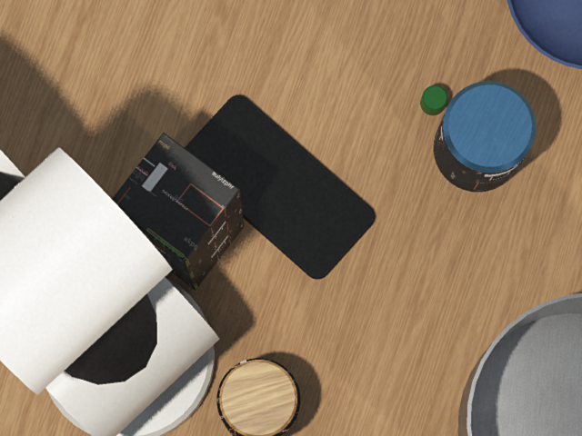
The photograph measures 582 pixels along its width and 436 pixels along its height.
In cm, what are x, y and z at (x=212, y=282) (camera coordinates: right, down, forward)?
(-6.5, 5.4, 175.1)

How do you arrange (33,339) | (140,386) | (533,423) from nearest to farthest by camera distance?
(33,339), (140,386), (533,423)

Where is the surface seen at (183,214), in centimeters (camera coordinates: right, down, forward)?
(-7.9, -0.2, 154.9)

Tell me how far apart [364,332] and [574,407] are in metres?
0.184

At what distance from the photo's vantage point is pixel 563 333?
174.3 centimetres

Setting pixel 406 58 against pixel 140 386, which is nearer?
pixel 140 386

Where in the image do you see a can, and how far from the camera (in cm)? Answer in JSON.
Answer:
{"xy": [484, 136], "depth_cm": 165.8}

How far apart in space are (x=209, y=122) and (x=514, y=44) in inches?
10.49

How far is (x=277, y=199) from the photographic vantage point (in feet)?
5.752

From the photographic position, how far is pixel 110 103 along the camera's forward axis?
69.76 inches

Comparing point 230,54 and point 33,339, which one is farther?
point 230,54

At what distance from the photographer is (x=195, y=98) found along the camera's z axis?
69.80 inches

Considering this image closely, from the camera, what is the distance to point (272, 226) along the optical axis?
1750 millimetres

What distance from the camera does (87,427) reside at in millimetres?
1515

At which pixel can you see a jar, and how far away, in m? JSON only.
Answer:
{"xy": [258, 399], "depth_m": 1.615}

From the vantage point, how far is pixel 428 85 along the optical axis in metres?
1.776

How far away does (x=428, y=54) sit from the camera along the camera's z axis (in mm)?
1780

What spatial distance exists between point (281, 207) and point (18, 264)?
0.495 metres

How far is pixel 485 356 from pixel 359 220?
186mm
